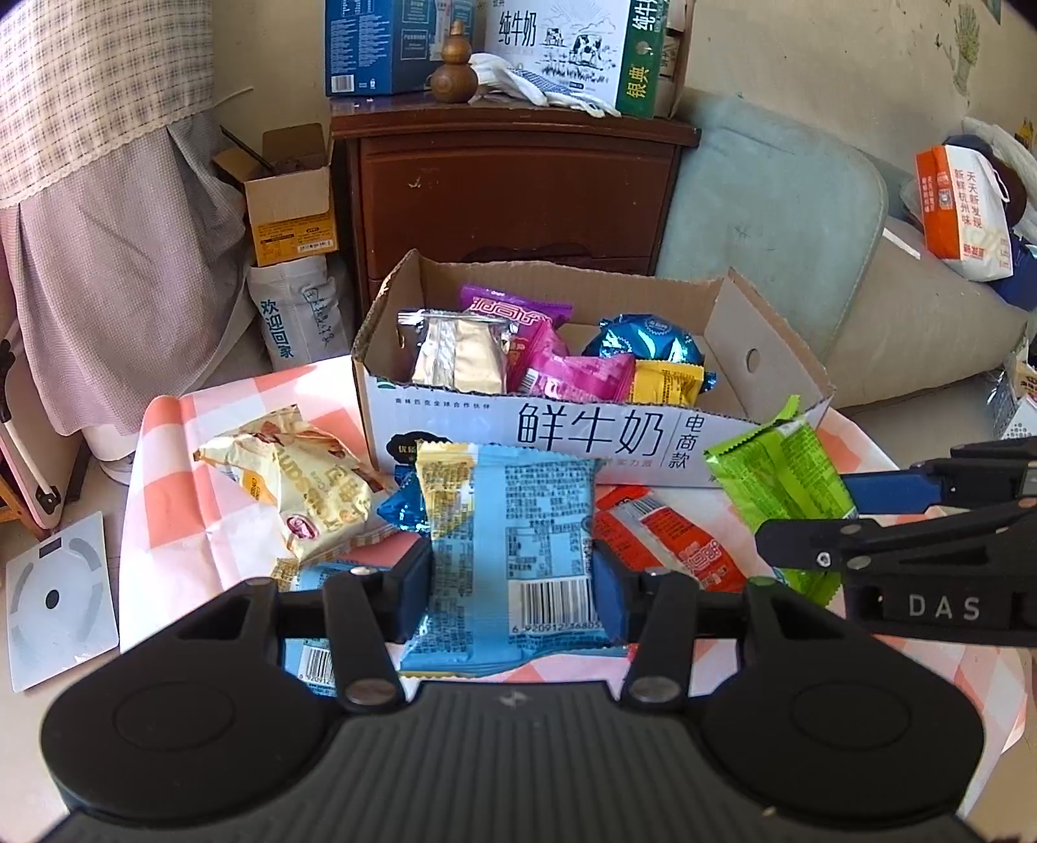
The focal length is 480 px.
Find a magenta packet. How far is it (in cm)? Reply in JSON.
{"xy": [559, 376], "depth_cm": 28.7}
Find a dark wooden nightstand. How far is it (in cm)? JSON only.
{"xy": [487, 179], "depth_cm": 52.4}
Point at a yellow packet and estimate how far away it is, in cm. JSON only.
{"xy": [660, 382], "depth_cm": 29.0}
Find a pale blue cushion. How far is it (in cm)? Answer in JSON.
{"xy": [776, 200], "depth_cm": 46.2}
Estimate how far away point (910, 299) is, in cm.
54.1
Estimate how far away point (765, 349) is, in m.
0.328
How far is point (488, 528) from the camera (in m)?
0.148
